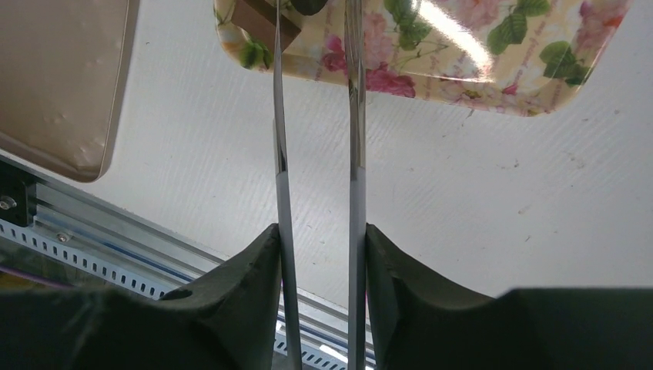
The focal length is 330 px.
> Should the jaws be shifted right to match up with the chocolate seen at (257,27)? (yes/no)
No
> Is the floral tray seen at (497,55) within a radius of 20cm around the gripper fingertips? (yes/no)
Yes
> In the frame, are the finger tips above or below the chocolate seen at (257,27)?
Below
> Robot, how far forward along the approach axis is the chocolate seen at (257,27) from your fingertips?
~0.107m
